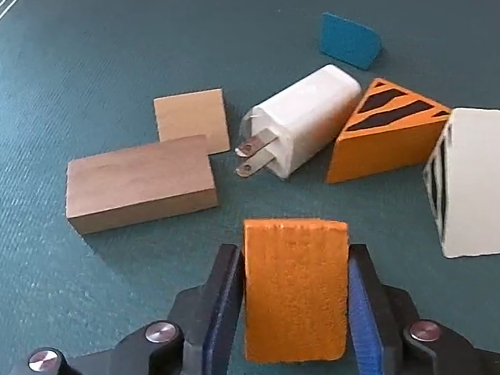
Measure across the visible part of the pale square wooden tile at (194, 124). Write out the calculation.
Real span ≈ 3.0 cm
Edges: (158, 130), (226, 119)
Span in the image = √((226 - 158)² + (130 - 119)²) = 69 px
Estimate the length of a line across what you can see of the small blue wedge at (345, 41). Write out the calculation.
Real span ≈ 3.4 cm
Edges: (320, 31), (379, 54)
Span in the image = √((379 - 320)² + (54 - 31)²) = 63 px
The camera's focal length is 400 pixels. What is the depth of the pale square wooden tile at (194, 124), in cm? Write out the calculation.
Depth = focal length × real span / span in the image = 400 × 3.0 / 69 = 17.4 cm
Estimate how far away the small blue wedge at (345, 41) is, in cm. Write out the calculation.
Depth = focal length × real span / span in the image = 400 × 3.4 / 63 = 21.6 cm
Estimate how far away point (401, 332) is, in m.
0.078
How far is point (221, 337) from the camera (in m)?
0.081
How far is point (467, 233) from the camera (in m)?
0.143
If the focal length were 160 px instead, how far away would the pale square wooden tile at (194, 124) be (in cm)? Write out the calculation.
Depth = focal length × real span / span in the image = 160 × 3.0 / 69 = 7.0 cm
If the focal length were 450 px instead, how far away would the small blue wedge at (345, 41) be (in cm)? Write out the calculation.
Depth = focal length × real span / span in the image = 450 × 3.4 / 63 = 24.3 cm
